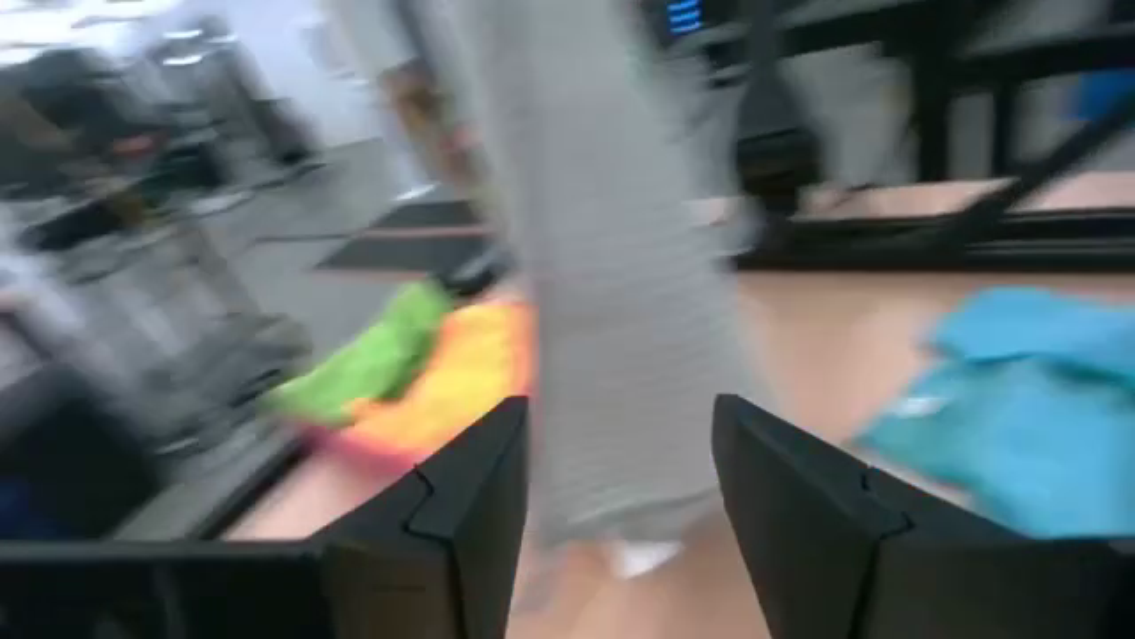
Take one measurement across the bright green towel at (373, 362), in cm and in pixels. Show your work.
Actual size ≈ 17.4 cm
Endpoints: (303, 418), (451, 301)
Size in the image = sqrt((451 - 303)^2 + (418 - 301)^2) = 189 px
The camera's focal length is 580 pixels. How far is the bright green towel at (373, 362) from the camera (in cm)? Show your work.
Depth = focal length * actual size / size in the image = 580 * 17.4 / 189 = 53.4 cm
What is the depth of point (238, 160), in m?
4.93
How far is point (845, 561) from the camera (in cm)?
6.5
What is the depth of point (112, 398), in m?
2.12
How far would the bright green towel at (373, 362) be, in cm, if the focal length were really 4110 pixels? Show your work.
Depth = focal length * actual size / size in the image = 4110 * 17.4 / 189 = 378.4 cm
